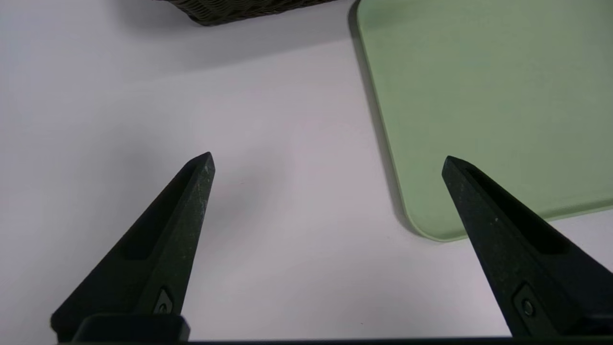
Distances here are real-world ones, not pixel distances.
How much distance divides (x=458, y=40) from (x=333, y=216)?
0.229 m

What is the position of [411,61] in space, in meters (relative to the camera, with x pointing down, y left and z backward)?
(-0.119, -0.111, -0.323)

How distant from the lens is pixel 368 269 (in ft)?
0.945

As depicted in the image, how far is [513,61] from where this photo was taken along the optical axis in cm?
31.9

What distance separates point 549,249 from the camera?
0.078m

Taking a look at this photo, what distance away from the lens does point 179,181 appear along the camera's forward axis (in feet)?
0.332

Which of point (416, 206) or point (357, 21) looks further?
point (357, 21)

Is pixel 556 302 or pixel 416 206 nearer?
pixel 556 302

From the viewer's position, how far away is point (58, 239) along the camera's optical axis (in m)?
0.302

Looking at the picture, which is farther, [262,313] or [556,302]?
[262,313]

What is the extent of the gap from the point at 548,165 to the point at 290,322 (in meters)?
0.289

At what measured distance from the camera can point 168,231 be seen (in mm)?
81

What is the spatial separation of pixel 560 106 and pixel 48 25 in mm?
560

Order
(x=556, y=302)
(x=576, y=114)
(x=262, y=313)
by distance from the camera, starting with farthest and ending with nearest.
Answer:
(x=576, y=114), (x=262, y=313), (x=556, y=302)

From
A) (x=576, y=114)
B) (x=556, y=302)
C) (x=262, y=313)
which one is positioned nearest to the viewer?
(x=556, y=302)

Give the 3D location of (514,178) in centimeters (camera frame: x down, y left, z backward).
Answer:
(0.3, -20.2, -29.7)

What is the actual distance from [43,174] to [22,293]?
4.58 inches

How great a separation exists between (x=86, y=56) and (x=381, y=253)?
37.7 centimetres

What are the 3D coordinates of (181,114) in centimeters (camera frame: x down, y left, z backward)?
(-6.3, 13.0, -32.2)

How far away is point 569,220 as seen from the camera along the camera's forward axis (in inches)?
11.41

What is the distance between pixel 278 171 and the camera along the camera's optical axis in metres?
0.308

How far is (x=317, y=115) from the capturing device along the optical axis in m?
0.317

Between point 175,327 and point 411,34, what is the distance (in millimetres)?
352
